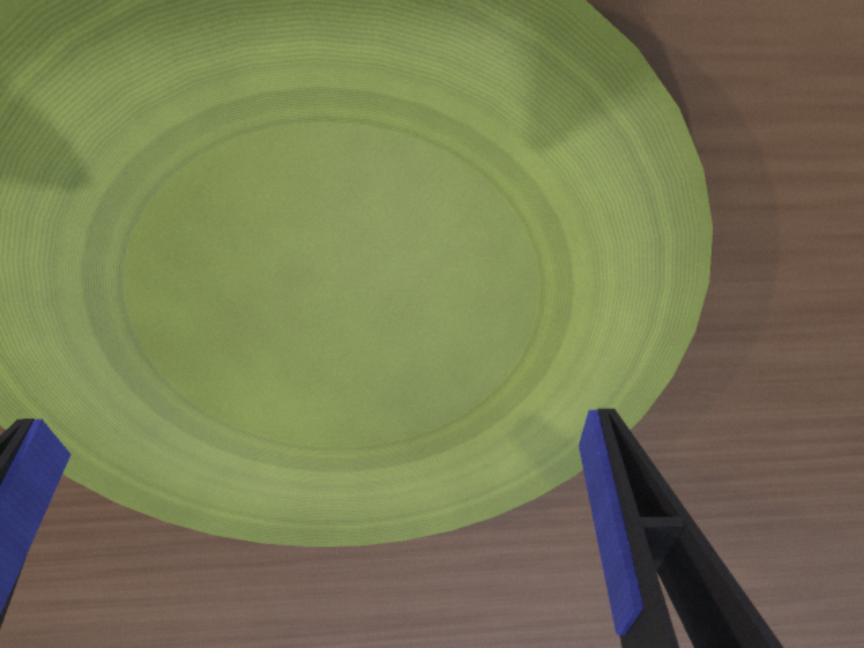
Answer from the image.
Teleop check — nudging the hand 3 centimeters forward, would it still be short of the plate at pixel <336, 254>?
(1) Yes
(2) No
(1) Yes
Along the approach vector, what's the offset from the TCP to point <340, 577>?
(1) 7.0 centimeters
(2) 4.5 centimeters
(2) 4.5 centimeters
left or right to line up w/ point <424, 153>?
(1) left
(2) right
(2) right
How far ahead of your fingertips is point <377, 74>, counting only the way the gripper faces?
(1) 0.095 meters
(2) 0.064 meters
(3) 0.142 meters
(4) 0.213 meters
(2) 0.064 meters
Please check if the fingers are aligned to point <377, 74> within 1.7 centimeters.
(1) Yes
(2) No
(2) No
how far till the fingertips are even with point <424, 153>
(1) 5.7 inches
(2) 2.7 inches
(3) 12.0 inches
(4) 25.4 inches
(2) 2.7 inches
